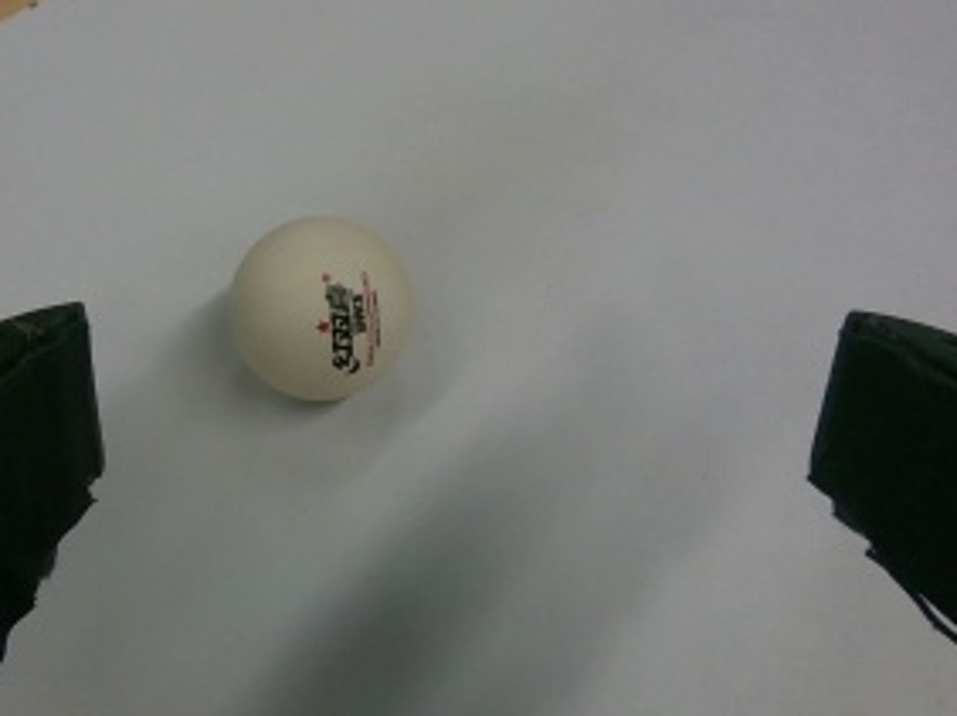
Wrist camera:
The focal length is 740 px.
Input: how wide would u say the ping-pong ball near (324, 307) is
(in centimetres)
Output: 3.7 cm.
